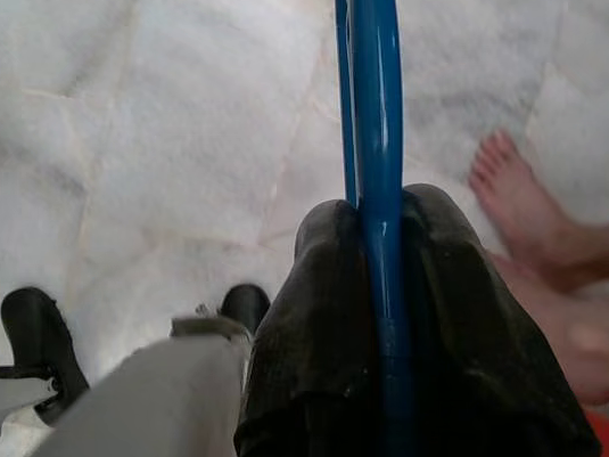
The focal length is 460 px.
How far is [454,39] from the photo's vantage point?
0.667 metres

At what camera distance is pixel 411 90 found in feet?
2.182

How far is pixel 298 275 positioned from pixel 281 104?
616 millimetres

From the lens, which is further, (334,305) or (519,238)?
(519,238)

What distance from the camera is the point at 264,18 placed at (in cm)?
65.5

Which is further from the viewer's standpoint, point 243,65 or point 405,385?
point 243,65

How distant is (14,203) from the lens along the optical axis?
0.647 meters

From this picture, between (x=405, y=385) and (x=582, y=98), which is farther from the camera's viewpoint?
(x=582, y=98)

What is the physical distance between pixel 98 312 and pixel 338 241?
2.149ft

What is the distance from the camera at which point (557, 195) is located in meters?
0.676

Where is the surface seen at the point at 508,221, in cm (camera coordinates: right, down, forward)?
(28.8, -0.9, 64.2)

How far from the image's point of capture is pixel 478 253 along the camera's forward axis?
0.070m

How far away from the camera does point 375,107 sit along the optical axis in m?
0.076

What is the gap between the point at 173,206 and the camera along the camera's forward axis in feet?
2.131

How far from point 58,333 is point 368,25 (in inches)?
26.31

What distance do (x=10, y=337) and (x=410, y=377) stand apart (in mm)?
689

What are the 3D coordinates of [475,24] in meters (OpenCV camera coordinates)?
(0.253, -0.302, 0.668)

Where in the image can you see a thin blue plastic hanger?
(373, 124)
